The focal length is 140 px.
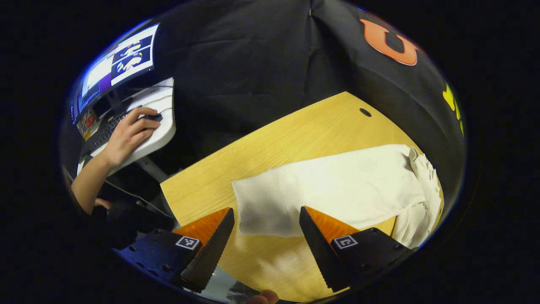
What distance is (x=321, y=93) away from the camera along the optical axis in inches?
25.57

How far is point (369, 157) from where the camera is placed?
0.229 meters

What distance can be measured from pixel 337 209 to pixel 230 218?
0.476 feet

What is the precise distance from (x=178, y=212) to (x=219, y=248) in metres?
0.098

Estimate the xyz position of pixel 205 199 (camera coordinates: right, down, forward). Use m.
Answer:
(-0.083, 0.066, 0.154)

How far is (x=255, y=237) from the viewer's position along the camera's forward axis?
0.138 m

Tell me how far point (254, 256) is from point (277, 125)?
0.255 metres

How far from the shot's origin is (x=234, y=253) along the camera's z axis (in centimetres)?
12.1

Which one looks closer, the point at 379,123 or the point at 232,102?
the point at 379,123

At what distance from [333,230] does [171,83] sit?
780mm

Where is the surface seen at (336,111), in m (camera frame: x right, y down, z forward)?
(0.201, -0.148, 0.346)

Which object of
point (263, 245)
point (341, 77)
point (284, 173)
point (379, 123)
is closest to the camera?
point (263, 245)

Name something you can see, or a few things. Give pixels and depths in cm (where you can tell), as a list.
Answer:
- keyboard (99, 137)
- wooden table (274, 143): 22.9 cm
- white side desk (162, 126): 22.4 cm
- lit monitor (116, 65)

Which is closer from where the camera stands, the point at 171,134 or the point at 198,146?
the point at 171,134

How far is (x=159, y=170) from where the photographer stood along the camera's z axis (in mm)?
569

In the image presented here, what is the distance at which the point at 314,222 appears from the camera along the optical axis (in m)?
0.104

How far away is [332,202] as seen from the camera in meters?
0.171

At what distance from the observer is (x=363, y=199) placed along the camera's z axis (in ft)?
0.568
